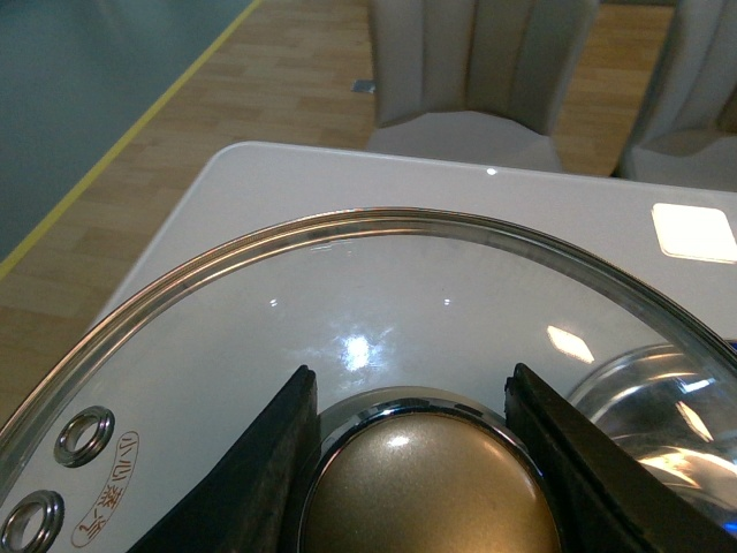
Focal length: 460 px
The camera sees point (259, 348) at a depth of 16.8 centimetres.
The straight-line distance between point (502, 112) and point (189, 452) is 121.2 centimetres.
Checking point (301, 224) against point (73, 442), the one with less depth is point (73, 442).
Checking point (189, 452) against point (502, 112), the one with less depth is point (189, 452).
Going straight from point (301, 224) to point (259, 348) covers 5.0 centimetres.
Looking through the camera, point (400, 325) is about 17.6 centimetres away.
